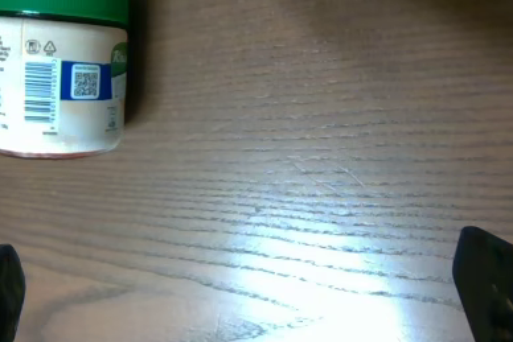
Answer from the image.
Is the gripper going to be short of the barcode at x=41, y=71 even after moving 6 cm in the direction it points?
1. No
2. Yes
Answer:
2
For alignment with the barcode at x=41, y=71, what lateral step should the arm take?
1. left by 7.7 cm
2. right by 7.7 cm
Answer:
1
